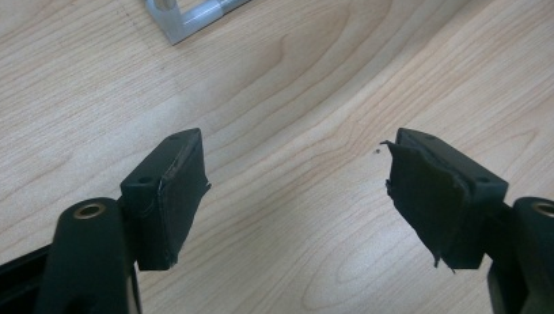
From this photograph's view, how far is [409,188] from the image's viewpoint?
0.076 meters

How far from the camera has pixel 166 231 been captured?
78 millimetres

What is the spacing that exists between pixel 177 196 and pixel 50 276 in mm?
35

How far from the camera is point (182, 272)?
0.144 m

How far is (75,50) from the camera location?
164 mm

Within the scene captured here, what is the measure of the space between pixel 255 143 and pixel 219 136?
20 mm

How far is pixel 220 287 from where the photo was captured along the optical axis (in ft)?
0.473

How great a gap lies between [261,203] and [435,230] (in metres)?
0.098

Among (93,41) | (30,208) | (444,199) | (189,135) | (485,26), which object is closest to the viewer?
(444,199)

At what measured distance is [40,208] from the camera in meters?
0.145

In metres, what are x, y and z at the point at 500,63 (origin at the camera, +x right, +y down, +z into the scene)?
(0.144, -0.061, 0.188)

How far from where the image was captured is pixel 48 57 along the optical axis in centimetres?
16.2

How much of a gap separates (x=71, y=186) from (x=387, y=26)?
8.02 inches

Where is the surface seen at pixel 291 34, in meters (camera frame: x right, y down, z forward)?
(0.009, -0.074, 0.179)

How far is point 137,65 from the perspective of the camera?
0.544 feet

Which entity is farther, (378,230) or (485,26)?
(485,26)

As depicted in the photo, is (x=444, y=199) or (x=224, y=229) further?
(x=224, y=229)

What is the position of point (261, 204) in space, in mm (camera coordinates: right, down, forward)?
(-8, 25, 155)

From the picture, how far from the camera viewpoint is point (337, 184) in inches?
6.32

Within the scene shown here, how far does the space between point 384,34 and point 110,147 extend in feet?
0.571

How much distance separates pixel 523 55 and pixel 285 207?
186mm

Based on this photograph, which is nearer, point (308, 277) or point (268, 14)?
point (308, 277)

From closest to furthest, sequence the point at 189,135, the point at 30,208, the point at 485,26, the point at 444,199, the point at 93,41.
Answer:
the point at 444,199, the point at 189,135, the point at 30,208, the point at 93,41, the point at 485,26
